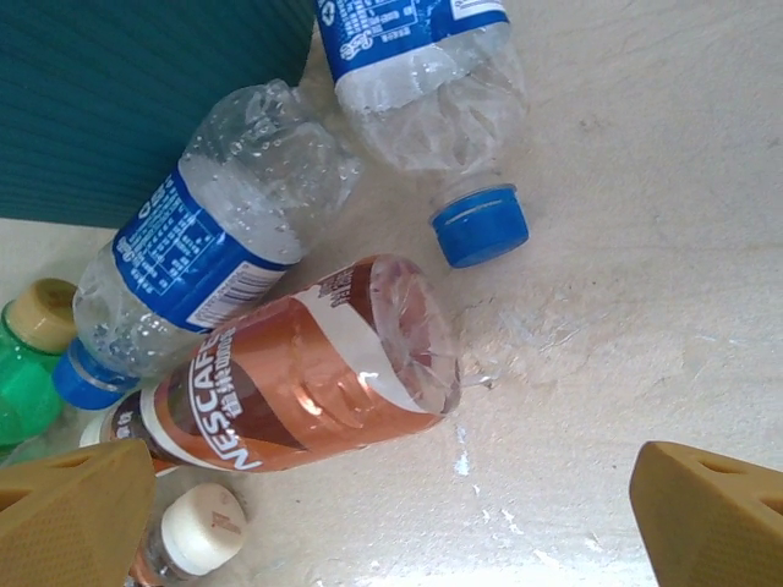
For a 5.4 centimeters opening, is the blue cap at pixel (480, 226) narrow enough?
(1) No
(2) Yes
2
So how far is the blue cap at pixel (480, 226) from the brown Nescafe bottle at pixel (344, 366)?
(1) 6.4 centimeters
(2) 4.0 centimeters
1
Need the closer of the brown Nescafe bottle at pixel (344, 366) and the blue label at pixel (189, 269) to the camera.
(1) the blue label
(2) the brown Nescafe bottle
2
